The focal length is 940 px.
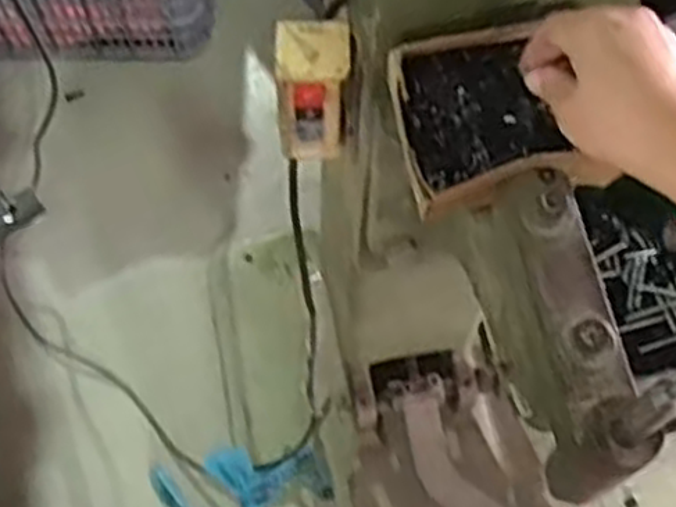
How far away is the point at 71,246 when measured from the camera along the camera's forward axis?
149.2cm

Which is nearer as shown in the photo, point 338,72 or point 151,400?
point 338,72

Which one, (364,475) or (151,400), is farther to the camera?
(151,400)

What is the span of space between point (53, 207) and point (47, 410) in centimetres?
31.8

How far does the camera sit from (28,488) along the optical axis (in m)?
1.357

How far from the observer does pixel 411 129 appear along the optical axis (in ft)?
1.756

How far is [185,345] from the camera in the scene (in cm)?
145.5

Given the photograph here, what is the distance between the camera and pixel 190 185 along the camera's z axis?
173.2 cm

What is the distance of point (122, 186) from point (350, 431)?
2.290 feet

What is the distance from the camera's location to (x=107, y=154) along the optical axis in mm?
1705

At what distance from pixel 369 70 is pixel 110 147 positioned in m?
1.172

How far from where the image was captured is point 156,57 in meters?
1.695

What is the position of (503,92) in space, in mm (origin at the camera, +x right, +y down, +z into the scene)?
(98, -96, 554)

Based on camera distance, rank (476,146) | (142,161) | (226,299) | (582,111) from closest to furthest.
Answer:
(582,111) < (476,146) < (226,299) < (142,161)

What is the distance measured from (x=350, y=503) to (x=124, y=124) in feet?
2.708

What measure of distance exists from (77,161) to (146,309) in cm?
37.3

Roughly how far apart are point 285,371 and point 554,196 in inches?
33.93

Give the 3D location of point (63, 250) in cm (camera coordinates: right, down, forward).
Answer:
(-43.0, -0.5, 148.9)

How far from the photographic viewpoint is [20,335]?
1.449m

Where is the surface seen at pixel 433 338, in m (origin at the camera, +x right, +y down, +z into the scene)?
(0.121, 0.106, 1.192)

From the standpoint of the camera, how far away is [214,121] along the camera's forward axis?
5.791ft

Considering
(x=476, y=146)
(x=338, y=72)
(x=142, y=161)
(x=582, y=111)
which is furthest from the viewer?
(x=142, y=161)
